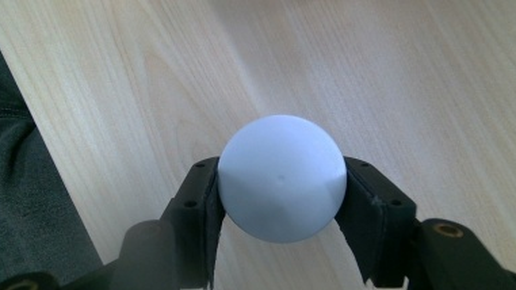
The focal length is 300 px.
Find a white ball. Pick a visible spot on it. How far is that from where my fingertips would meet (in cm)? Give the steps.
Where the fingertips would meet: at (276, 179), depth ≈ 11.2 cm
White ball: at (282, 170), depth ≈ 8.8 cm
Ahead = object depth - fingertip depth = 8.8 - 11.2 = -2.4 cm
Right of the fingertips ≈ 0.0 cm
Down from the fingertips ≈ -0.4 cm
Distance = √(ahead² + right² + down²) = √((-2.4)² + 0.0² + (-0.4)²) = 2.4 cm
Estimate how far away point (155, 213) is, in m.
0.153
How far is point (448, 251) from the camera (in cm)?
6.0
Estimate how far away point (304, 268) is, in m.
0.152
